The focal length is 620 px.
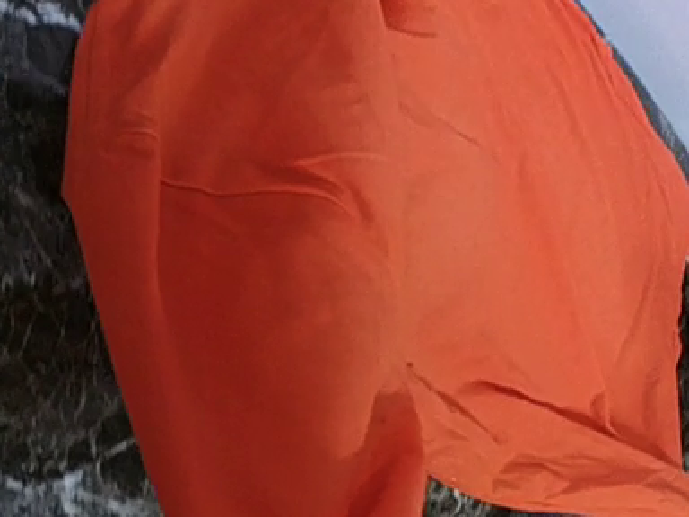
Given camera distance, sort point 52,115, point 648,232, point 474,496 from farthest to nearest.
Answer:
point 648,232
point 474,496
point 52,115

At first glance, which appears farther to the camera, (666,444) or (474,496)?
(666,444)

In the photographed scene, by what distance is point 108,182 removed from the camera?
20.9cm

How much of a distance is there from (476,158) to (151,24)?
204mm

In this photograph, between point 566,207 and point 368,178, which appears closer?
point 368,178

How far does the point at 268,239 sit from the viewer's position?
0.708 ft

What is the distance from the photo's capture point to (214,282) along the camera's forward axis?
205 millimetres

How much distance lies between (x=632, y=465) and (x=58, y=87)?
1.392 feet

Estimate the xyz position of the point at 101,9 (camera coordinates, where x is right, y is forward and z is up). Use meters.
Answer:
(-0.100, 0.233, 0.107)

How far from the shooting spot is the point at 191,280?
0.204 metres

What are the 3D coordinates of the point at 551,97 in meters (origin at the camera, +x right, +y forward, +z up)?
(0.152, 0.423, 0.117)

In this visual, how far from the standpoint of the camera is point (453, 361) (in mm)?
336

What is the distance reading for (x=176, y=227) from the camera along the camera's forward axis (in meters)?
0.215

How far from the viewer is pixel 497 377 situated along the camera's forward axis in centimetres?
35.7

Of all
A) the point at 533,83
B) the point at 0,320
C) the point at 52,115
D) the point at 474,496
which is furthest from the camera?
the point at 533,83

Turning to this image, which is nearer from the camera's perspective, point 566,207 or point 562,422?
point 562,422

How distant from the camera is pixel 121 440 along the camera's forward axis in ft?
0.762

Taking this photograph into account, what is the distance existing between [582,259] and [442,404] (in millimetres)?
169

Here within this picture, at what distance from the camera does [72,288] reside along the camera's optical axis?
0.746ft

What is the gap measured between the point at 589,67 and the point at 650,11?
155mm

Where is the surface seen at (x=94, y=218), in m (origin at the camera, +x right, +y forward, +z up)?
(-0.088, 0.205, 0.015)

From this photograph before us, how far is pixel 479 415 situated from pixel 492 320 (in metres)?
0.056

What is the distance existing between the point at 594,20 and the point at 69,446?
60.1 centimetres
